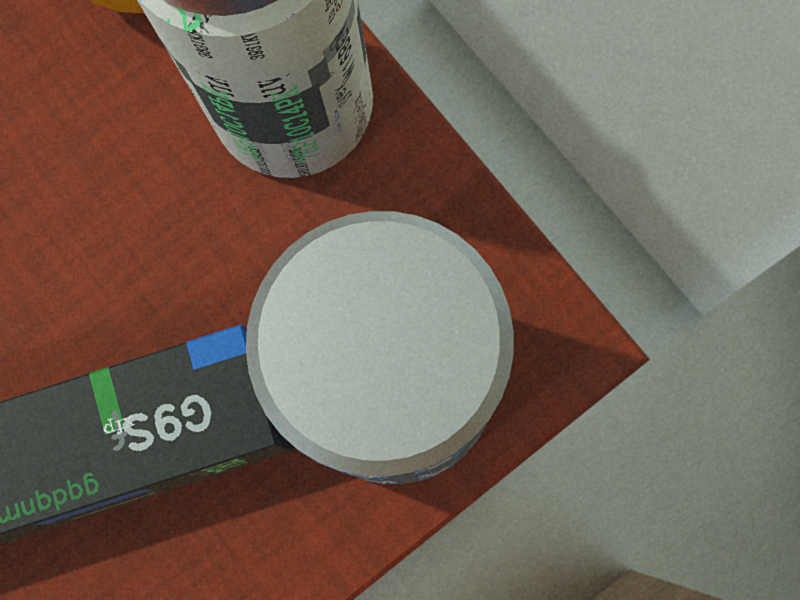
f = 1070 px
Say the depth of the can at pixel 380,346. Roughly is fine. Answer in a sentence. From where the picture was taken, the can at pixel 380,346 is about 290 millimetres away.
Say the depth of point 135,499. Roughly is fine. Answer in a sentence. From where the picture was taken, point 135,499 is about 384 millimetres away.
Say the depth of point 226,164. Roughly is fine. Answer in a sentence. From where the picture was taken, point 226,164 is about 417 millimetres away.
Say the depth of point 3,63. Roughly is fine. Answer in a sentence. From where the picture was taken, point 3,63 is about 429 millimetres away.
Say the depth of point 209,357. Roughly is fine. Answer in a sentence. From where the picture was taken, point 209,357 is about 365 millimetres away.
